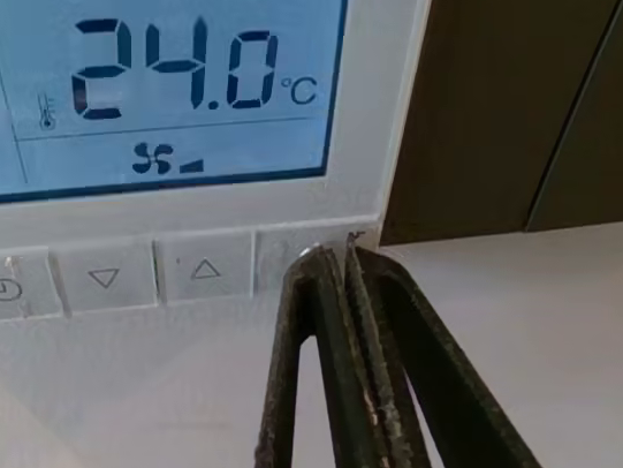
(1) how far the spot at (257, 52) from the dark brown panel at (555, 50)
A rough figure will do. Reply in plain English.
Solution: I get 4 cm.
(2) I need to know: is the dark brown panel at (555, 50) over 30 cm from the camera? (Y/N)
Solution: N.
(3) I want the depth gap: how far behind the up-arrow button at (204, 269) is the spot at (73, 415)? A rough figure will do. Reply in plain English.
Solution: Something like 5 cm.
